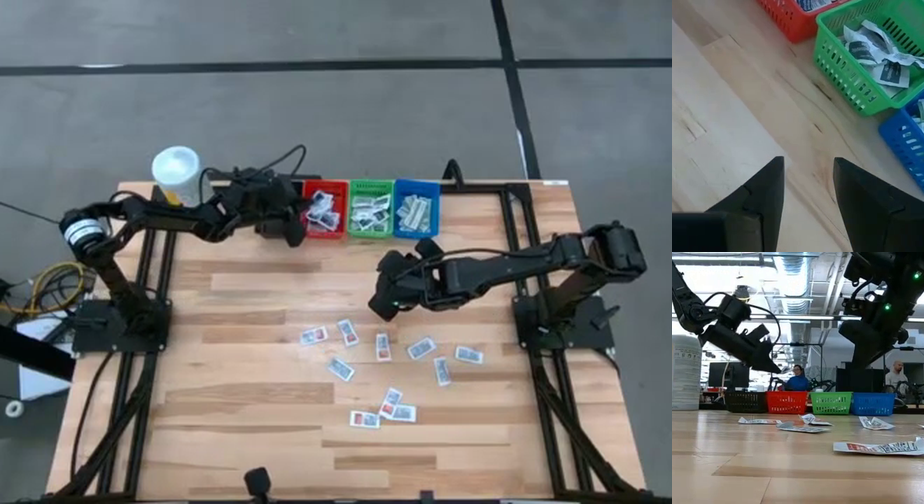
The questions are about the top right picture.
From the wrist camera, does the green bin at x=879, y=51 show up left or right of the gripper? Right
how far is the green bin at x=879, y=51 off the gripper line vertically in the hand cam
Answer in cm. 4.5 cm up
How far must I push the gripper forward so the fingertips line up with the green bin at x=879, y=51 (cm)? 16.9 cm
